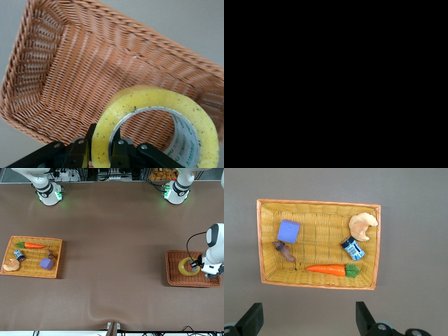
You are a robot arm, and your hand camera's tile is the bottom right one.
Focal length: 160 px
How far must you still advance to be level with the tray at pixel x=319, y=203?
0.345 m

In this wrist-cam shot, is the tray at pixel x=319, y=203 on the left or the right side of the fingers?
Right

